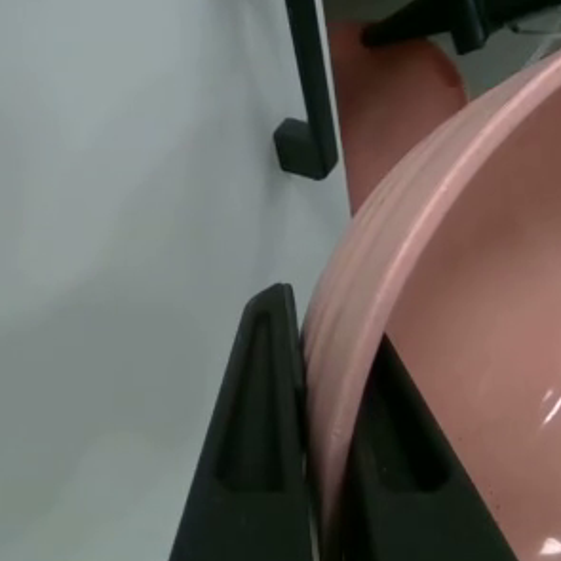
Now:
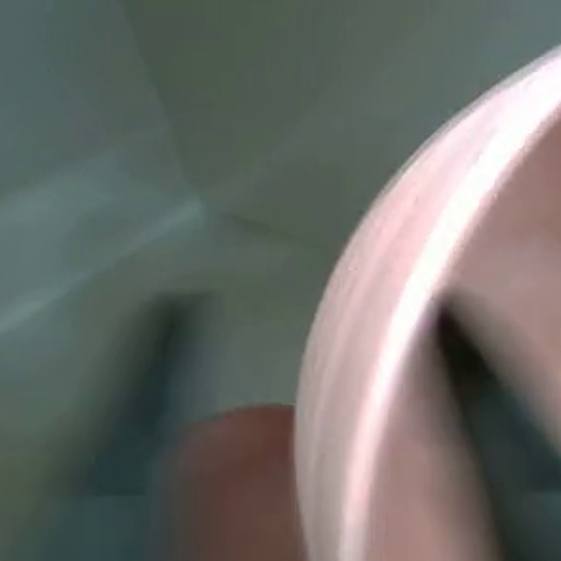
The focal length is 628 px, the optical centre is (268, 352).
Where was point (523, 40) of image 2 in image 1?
out of view
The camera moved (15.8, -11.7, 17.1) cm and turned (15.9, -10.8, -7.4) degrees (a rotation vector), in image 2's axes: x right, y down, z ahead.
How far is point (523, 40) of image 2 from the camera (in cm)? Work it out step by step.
Same point in image 1: out of view, so can't triangulate
Estimated depth ≈ 30.2 cm
